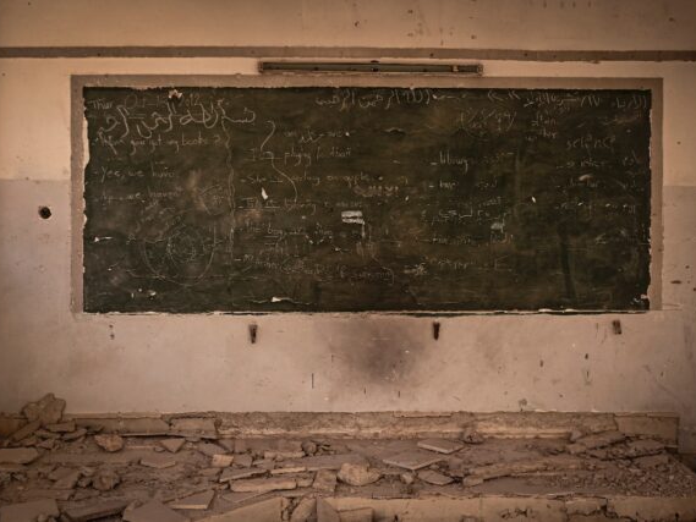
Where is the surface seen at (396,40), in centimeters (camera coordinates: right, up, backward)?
(36, 160, -482)

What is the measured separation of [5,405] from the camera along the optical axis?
4.93 meters

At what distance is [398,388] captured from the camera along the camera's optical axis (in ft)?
16.2

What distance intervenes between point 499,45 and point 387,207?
143cm

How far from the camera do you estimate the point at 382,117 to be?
15.9ft

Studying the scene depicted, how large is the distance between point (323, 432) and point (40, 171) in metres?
2.80

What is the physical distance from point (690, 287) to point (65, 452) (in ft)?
15.2

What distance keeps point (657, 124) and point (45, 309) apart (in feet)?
15.4

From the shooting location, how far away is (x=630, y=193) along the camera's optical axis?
487 cm

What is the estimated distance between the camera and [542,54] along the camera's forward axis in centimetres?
482

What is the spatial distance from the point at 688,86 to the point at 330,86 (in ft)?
8.58

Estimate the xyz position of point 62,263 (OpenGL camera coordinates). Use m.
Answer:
(-2.08, -0.02, -4.90)

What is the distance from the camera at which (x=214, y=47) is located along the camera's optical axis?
482 centimetres

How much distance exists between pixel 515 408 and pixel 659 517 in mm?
1193

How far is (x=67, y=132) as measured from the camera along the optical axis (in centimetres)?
486

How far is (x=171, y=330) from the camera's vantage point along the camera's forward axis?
4913mm

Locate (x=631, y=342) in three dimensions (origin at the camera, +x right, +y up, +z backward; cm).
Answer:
(211, -61, -491)

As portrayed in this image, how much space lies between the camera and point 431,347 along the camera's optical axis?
4.93 metres
